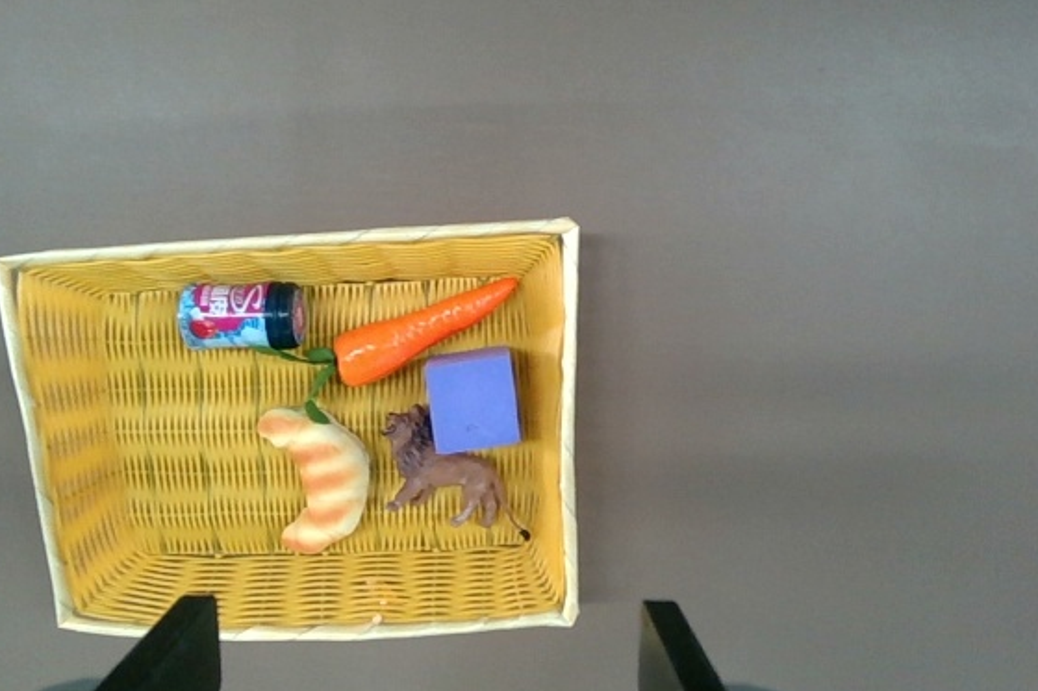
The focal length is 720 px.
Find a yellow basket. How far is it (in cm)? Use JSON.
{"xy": [165, 499], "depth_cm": 57.2}
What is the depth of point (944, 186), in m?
0.523
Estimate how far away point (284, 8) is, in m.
0.507
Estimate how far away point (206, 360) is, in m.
0.550
